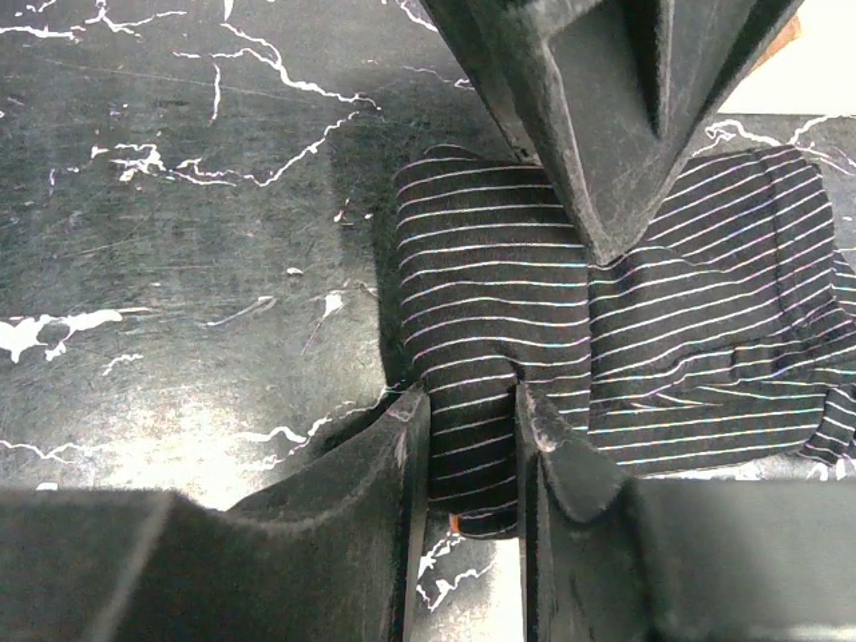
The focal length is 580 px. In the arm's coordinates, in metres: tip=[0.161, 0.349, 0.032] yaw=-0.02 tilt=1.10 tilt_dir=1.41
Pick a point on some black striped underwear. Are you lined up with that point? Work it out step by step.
Black striped underwear: at (712, 351)
Spot straight below the gripper: (472, 395)
Error right in the image ≈ 0.076 m
Error up in the image ≈ 0.016 m
Image right, in the arm's axes = (cos(yaw), sin(yaw)) = (cos(-0.02), sin(-0.02)) = (1.000, -0.020)
Image up, in the arm's axes = (-sin(yaw), cos(yaw)) = (0.020, 1.000)
Move = error right · image right + error up · image up = 0.076 · (1.000, -0.020) + 0.016 · (0.020, 1.000) = (0.076, 0.014) m
Target = tip + move = (0.161, 0.349) + (0.076, 0.014) = (0.237, 0.363) m
Length of the move = √(0.076² + 0.014²) = 0.077 m
Lined up (within 0.02 m)? 0.077 ≥ 0.02, so no
